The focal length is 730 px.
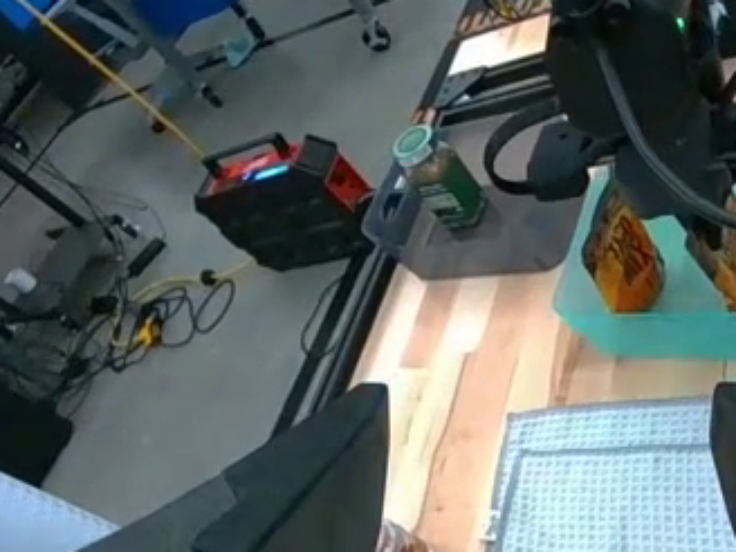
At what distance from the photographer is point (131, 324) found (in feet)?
10.00

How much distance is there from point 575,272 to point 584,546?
19.5 centimetres

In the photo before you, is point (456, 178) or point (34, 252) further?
point (34, 252)

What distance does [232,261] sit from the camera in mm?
2890

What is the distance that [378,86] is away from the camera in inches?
120.63

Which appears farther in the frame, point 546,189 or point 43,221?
point 43,221

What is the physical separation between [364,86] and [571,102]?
9.542ft

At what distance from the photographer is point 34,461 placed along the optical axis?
2.68 meters

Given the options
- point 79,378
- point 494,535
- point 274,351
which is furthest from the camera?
point 79,378

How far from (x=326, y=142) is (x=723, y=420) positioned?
7.021ft

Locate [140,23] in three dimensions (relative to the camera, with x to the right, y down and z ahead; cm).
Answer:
(-106.3, -120.7, 369.3)

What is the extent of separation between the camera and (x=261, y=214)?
7.742ft

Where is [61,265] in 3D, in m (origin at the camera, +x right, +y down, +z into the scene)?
(-1.357, -0.045, 3.541)

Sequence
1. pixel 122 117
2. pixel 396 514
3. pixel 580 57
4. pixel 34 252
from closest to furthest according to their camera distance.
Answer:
pixel 580 57
pixel 396 514
pixel 34 252
pixel 122 117

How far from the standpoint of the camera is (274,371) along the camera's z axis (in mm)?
2300

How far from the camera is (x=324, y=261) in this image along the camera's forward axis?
2480 mm

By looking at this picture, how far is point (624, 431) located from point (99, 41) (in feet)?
13.72

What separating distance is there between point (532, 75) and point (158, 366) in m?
2.18

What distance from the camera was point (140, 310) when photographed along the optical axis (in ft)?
10.15

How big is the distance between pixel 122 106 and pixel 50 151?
0.69m

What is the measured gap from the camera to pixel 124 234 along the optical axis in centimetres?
361.1

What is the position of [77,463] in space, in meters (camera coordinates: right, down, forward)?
(-0.978, 0.644, 2.669)

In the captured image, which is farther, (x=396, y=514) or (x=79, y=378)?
(x=79, y=378)
